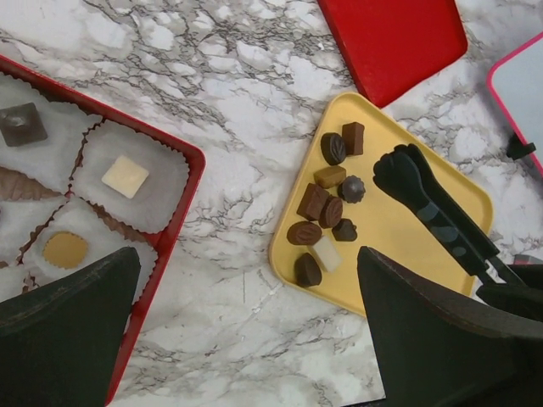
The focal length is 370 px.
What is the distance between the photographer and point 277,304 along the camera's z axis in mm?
377

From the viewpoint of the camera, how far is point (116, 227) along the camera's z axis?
28.4cm

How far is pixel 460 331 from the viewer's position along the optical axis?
0.073 metres

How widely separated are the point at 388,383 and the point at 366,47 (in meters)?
0.399

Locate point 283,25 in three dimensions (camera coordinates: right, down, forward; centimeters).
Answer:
(1.2, -18.4, 38.0)

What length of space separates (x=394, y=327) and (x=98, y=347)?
89mm

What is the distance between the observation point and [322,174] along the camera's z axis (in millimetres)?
384

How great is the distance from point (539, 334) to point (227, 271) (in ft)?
1.003

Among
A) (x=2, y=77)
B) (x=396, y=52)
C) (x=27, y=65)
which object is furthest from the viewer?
(x=396, y=52)

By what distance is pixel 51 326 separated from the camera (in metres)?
0.085

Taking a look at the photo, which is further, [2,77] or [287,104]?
[287,104]

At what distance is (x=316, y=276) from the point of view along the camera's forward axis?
0.373 m

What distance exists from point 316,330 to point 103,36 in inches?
13.73

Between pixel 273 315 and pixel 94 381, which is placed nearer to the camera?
pixel 94 381

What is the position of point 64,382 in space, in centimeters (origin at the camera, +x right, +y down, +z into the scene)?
(-5.2, 4.5, 9.0)

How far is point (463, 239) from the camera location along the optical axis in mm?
297

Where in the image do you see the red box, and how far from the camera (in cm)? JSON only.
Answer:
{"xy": [188, 165], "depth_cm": 31.9}

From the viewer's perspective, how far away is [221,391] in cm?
34.8
